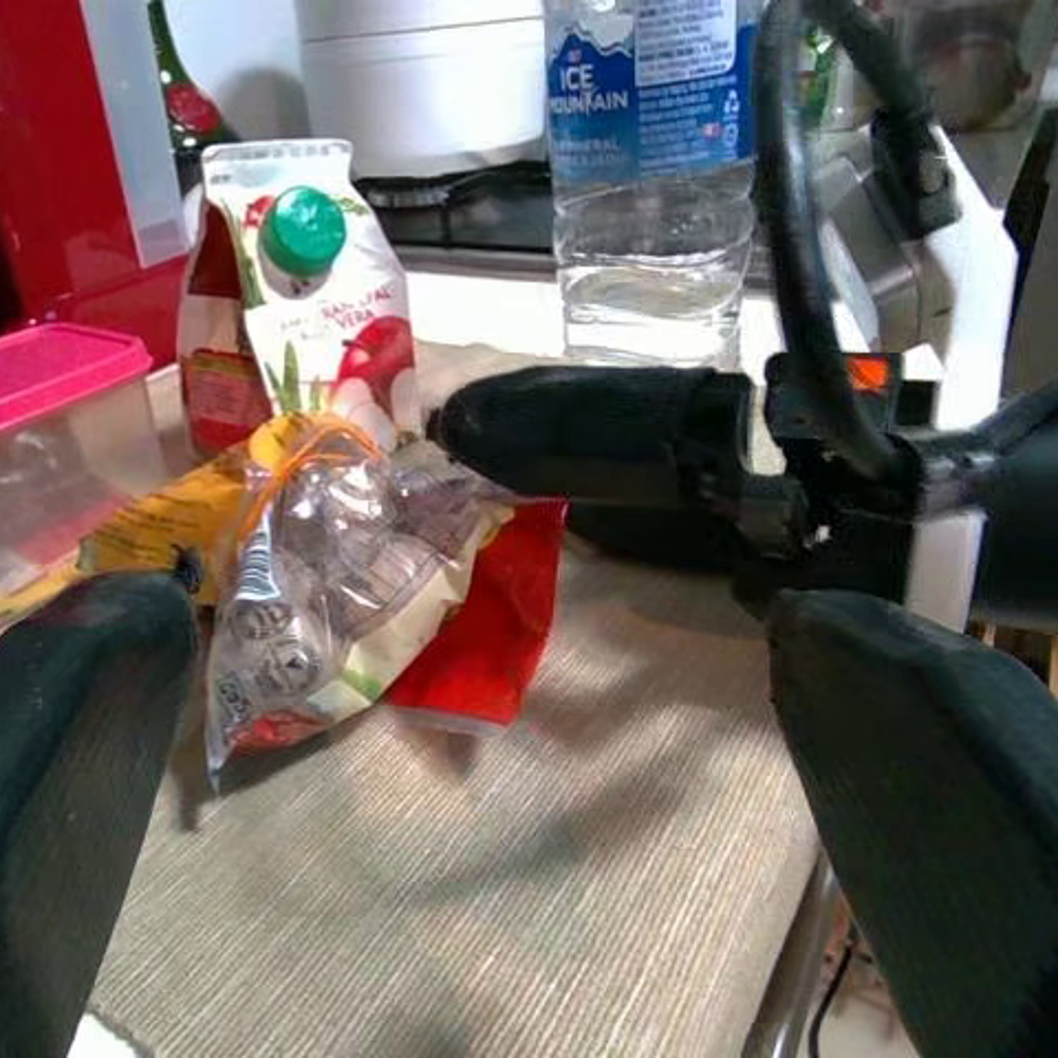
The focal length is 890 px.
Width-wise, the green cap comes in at 1.0 inches.
